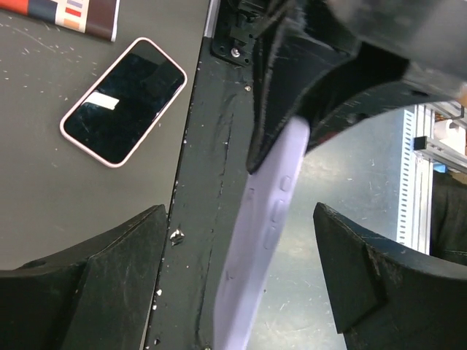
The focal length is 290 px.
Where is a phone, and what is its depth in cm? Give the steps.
Position in the image: (115, 114)
Opposite edges: (84, 150), (168, 56)
Size in the image = √((168 - 84)² + (150 - 56)²) = 126 px
Physical size ≈ 15.1 cm
Distance = focal length × physical size / size in the image = 290 × 15.1 / 126 = 34.8 cm
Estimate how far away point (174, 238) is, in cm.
34.9
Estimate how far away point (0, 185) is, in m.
0.269
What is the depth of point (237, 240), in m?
0.174
